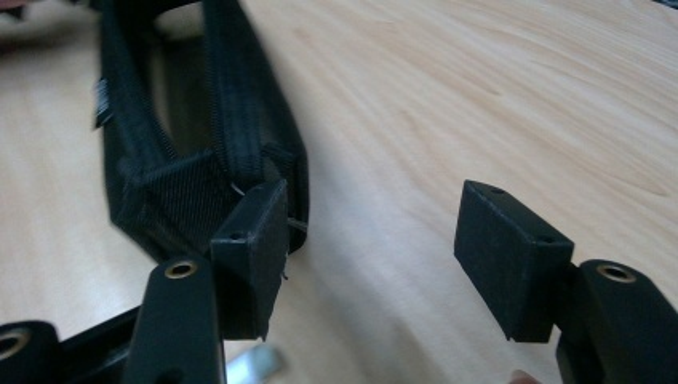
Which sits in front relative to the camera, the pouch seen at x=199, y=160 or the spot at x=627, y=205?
pouch seen at x=199, y=160

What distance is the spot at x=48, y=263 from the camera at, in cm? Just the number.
15.5

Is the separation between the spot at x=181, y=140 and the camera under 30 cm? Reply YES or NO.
YES.

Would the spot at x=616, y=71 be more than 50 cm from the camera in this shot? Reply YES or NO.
NO.

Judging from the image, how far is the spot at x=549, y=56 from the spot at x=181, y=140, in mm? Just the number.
247

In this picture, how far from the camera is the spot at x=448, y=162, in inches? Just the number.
7.3

